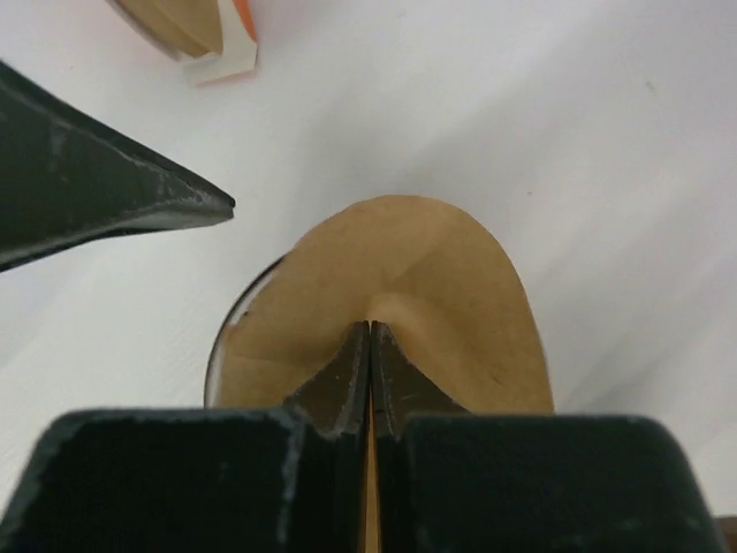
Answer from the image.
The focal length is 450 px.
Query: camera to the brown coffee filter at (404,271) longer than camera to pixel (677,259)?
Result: no
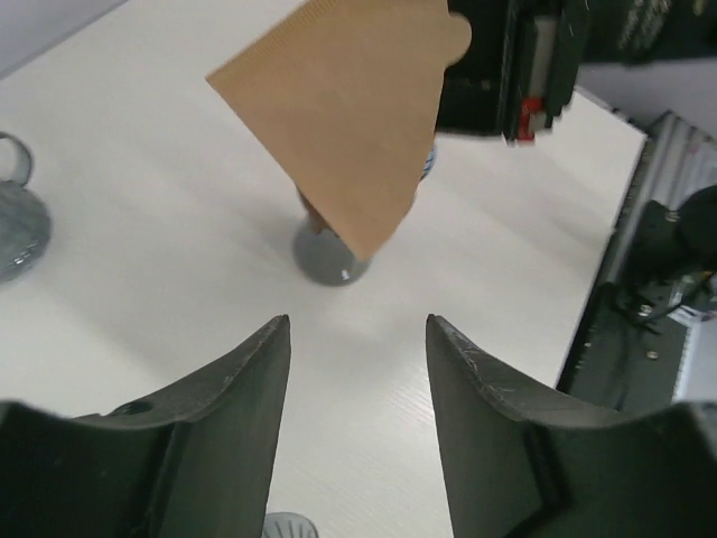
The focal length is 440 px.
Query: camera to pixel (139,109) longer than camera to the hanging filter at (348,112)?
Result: yes
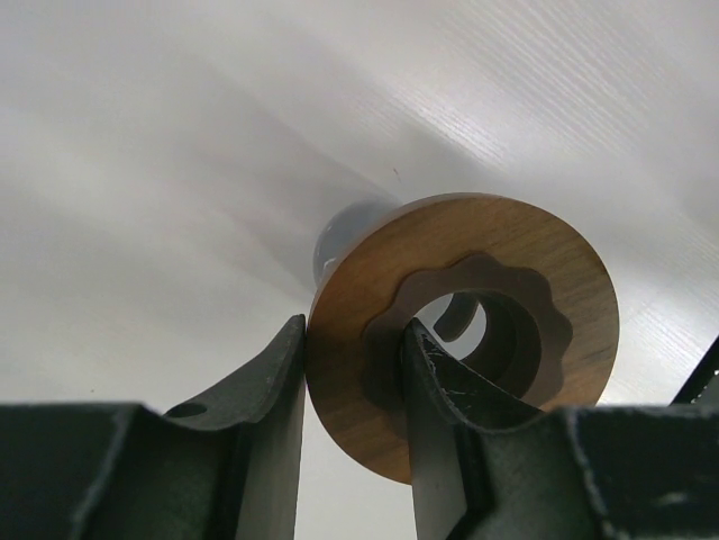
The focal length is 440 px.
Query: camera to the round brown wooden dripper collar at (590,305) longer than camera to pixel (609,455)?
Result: yes
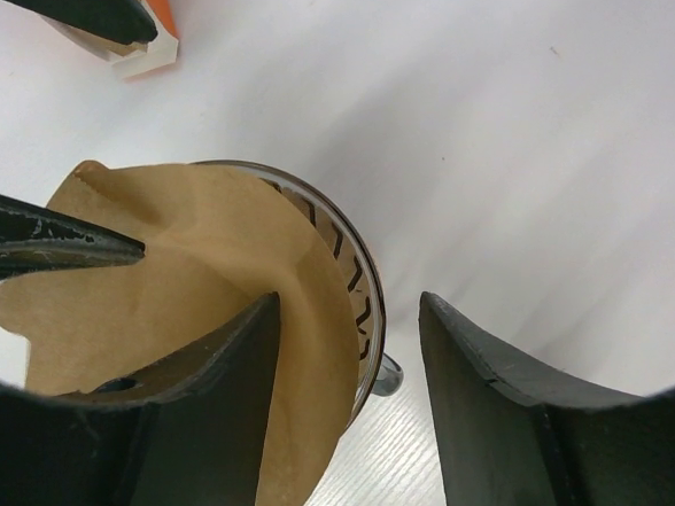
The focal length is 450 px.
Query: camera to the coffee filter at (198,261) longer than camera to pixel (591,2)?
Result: no
